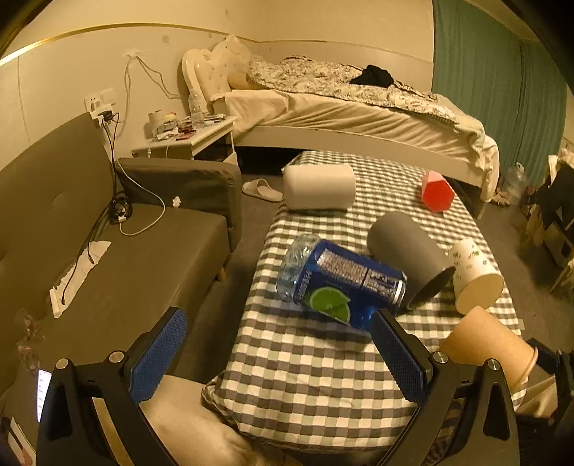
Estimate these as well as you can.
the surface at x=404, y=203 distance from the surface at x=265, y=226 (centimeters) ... 81.9
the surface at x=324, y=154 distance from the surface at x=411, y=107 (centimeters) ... 91.6
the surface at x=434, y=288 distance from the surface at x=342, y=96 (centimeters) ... 124.5
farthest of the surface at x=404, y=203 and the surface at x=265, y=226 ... surface at x=265, y=226
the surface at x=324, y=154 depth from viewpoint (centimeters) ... 53.2
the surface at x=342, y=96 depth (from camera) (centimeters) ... 110.2
